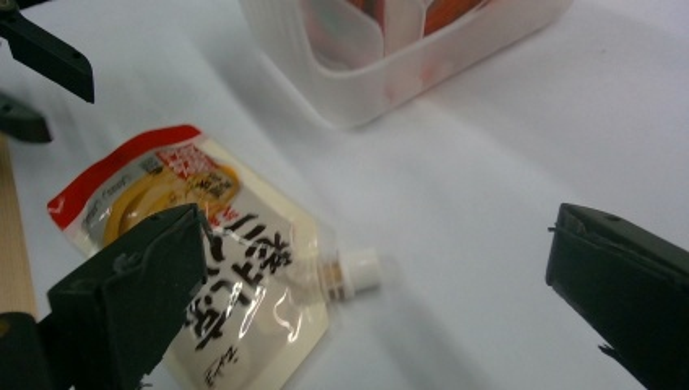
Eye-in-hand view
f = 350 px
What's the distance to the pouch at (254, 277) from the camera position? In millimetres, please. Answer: 160 millimetres
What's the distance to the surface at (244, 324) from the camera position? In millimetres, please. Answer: 150 millimetres
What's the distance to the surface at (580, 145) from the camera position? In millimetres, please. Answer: 201 millimetres
